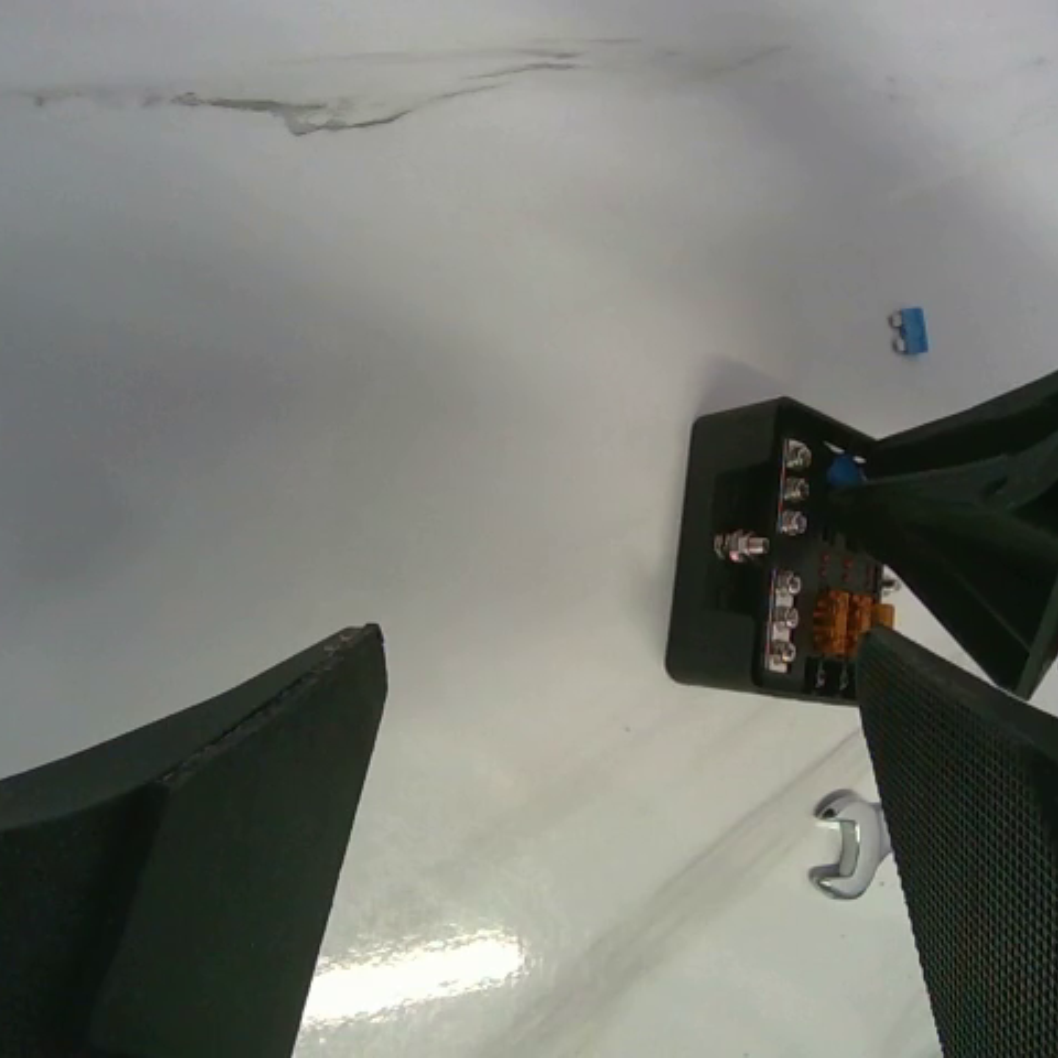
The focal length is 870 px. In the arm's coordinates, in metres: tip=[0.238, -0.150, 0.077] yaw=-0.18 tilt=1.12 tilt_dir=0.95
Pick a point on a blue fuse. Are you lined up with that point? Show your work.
Blue fuse: pixel (911, 329)
Spot straight below the gripper: (396, 625)
Error right in the picture ≈ 0.220 m
Error up in the picture ≈ 0.113 m
Picture right, in the arm's axes = (cos(yaw), sin(yaw)) = (cos(-0.18), sin(-0.18)) = (0.984, -0.179)
Picture up, in the arm's axes = (-sin(yaw), cos(yaw)) = (0.179, 0.984)
Move = error right * picture right + error up * picture up = 0.220 * (0.984, -0.179) + 0.113 * (0.179, 0.984) = (0.237, 0.072) m
Goal = tip + move = (0.238, -0.150) + (0.237, 0.072) = (0.475, -0.078) m
Length of the move = sqrt(0.237^2 + 0.072^2) = 0.248 m
Lined up (within 0.02 m)? 0.248 >= 0.02, so no
